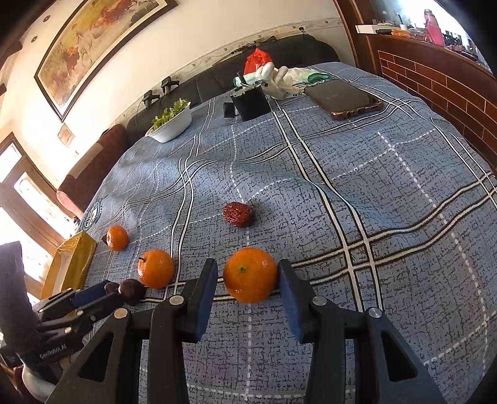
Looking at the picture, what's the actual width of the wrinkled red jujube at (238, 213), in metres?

0.020 m

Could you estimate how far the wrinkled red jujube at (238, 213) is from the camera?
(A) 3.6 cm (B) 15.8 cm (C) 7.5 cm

B

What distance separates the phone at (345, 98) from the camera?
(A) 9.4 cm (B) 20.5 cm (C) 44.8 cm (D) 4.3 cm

B

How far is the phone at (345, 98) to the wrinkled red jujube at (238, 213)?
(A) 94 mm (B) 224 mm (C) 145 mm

B

